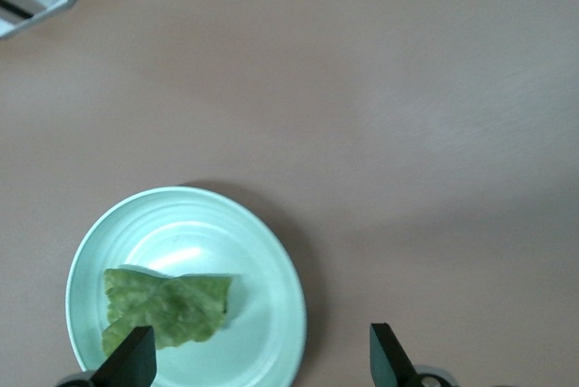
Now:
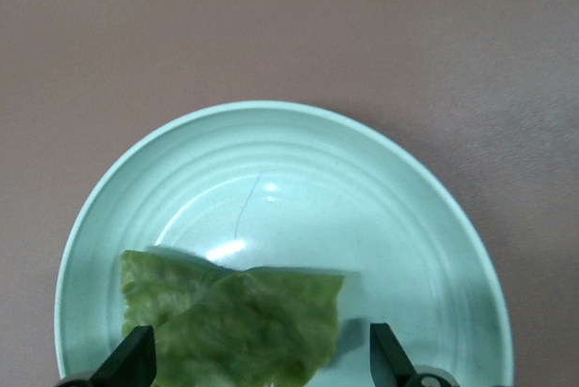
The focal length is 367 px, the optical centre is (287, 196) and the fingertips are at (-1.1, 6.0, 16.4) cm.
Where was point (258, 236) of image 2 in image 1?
[184, 256]
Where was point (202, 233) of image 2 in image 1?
[152, 256]
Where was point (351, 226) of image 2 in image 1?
[235, 250]
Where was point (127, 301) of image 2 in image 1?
[109, 299]
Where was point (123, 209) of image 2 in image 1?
[103, 244]
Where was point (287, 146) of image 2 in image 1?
[198, 206]
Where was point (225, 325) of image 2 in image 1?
[166, 308]
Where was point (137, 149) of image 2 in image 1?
[112, 210]
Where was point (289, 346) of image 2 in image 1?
[200, 317]
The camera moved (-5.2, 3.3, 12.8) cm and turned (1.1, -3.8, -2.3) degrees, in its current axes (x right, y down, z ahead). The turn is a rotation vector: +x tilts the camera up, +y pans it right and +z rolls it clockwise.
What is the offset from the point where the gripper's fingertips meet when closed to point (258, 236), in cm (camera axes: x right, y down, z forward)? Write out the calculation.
In image 1: (184, 256)
Lens distortion: small
Without the rotation = (184, 256) rotated by (-1.1, 3.8, 2.3) degrees = (207, 259)
Disparity in x = 207 - 258 = -51 px
Pixels from centre = 207 - 287 = -80 px
Depth = (focal length * move right - pixels from centre * move ahead) / disparity = (367 * (-5.2) - (-80) * 12.8) / (-51) = (-1908.4 - (-1024)) / (-51) = -884.4 / (-51) = 17.3 cm
Right of the camera = (x - centre x) * depth / focal length = (258 - 287) * 17.3 / 367 = -1.4 cm
Down from the camera = (y - centre y) * depth / focal length = (236 - 196) * 17.3 / 367 = 1.9 cm
Offset = (right, down, depth) - fingertips = (-1.4, 1.9, 17.3) - (-1.1, 6.0, 16.4) = (-0.3, -4.1, 0.9) cm
Is that point where the fingertips would close? no
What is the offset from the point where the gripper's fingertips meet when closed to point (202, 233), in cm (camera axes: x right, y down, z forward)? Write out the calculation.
In image 1: (152, 256)
Lens distortion: small, but the parallax is too slight for a reliable depth
Depth by eye ≈ 17.9 cm
Right of the camera = (x - centre x) * depth / focal length = (202 - 287) * 17.9 / 367 = -4.1 cm
Down from the camera = (y - centre y) * depth / focal length = (233 - 196) * 17.9 / 367 = 1.8 cm
Offset = (right, down, depth) - fingertips = (-4.1, 1.8, 17.9) - (-1.1, 6.0, 16.4) = (-3.0, -4.2, 1.5) cm
Is that point where the fingertips would close? no
